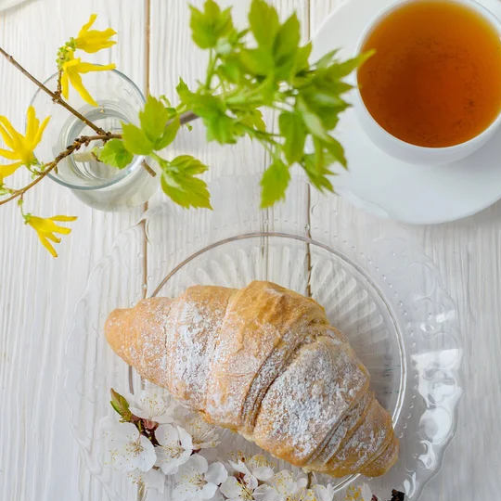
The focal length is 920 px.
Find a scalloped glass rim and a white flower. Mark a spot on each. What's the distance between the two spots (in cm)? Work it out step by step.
Scalloped glass rim: pixel (425, 360), depth ≈ 53.5 cm
White flower: pixel (199, 480), depth ≈ 51.2 cm
Difference in the image plane ≈ 14.5 cm
Depth difference = 53.5 − 51.2 = 2.3 cm
Distance = √(difference in the image plane² + depth difference²) = √(14.5² + 2.3²) = 14.7 cm
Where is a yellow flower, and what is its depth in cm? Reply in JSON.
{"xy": [76, 78], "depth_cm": 48.1}
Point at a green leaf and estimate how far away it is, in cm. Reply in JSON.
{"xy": [186, 182], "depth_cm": 40.2}
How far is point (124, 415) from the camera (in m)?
0.518
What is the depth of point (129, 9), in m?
0.586
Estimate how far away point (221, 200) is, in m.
0.545
